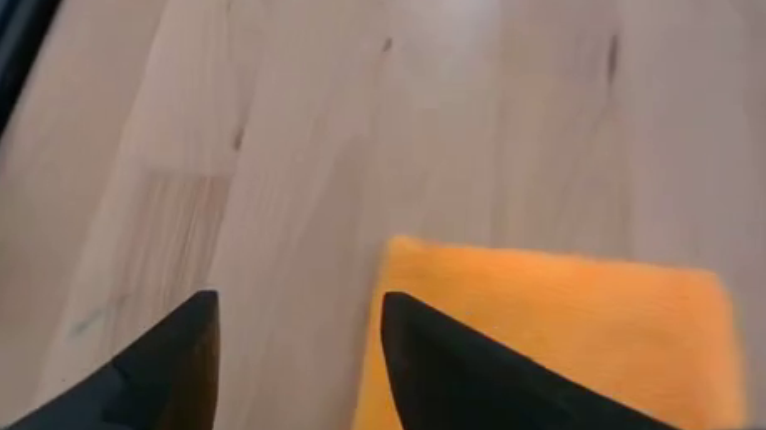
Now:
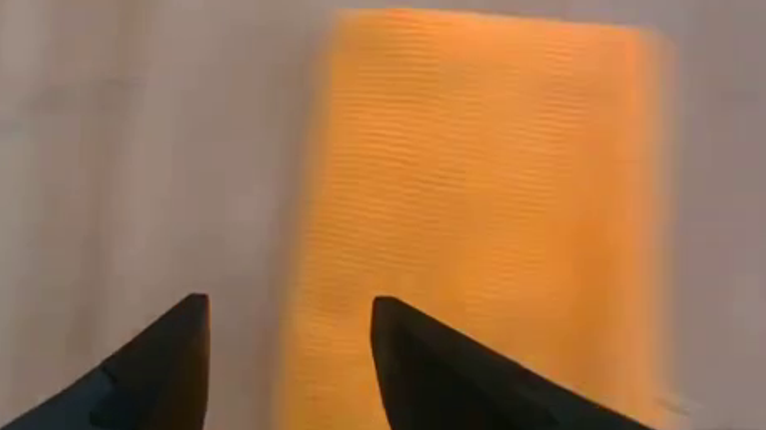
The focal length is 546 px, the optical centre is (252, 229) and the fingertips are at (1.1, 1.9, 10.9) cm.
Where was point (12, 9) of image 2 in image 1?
[102, 221]
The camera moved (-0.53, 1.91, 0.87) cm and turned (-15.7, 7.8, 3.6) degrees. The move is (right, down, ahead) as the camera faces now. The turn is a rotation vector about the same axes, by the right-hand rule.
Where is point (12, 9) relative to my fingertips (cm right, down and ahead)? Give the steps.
Match in image 1: (102, 221)
Lens distortion: small
With the camera's turn undone = (102, 221) rotated by (15.7, -7.8, -3.6) degrees = (5, 75)
Shift in y = 75 - 9 = 66 px
Pixels from centre = 75 - 229 = -154 px
Depth = (focal length * move down - pixels from centre * move ahead) / shift = (546 * 1.91 - (-154) * 0.87) / 66 = (1042.86 - (-133.98)) / 66 = 1176.84 / 66 = 17.8 cm
Right of the camera = (x - centre x) * depth / focal length = (12 - 252) * 17.8 / 546 = -7.8 cm
Down from the camera = (y - centre y) * depth / focal length = (9 - 229) * 17.8 / 546 = -7.2 cm
From the fingertips = (right, down, depth) - fingertips = (-7.8, -7.2, 17.8) - (1.1, 1.9, 10.9) = (-8.9, -9.1, 6.9) cm
Is that point where the fingertips would close? no
